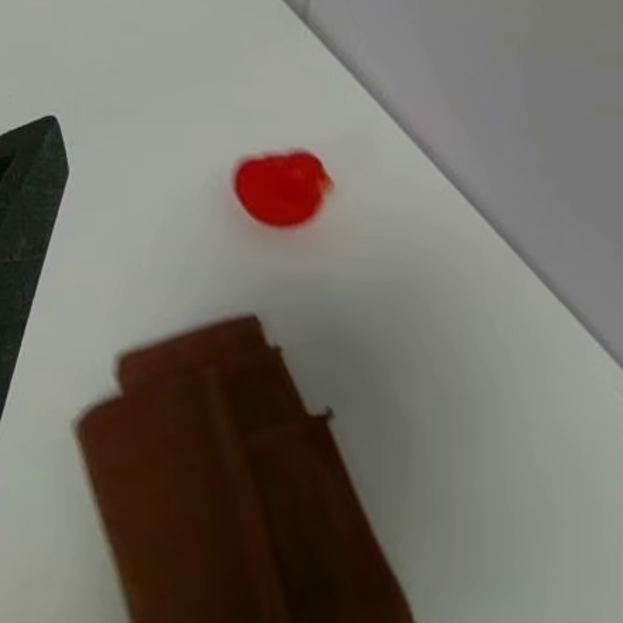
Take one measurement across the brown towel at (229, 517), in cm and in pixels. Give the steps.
Real span ~ 10.1 cm
Endpoints: (113, 554), (350, 480)
Apparent span = sqrt((350 - 113)**2 + (554 - 480)**2) = 248 px
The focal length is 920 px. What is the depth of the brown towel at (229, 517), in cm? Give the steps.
Depth = focal length * real span / apparent span = 920 * 10.1 / 248 = 37.5 cm
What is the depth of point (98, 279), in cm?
48.0
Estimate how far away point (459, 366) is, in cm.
48.0
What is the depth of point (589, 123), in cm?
43.7
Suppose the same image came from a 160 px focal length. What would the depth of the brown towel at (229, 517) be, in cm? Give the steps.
Depth = focal length * real span / apparent span = 160 * 10.1 / 248 = 6.5 cm
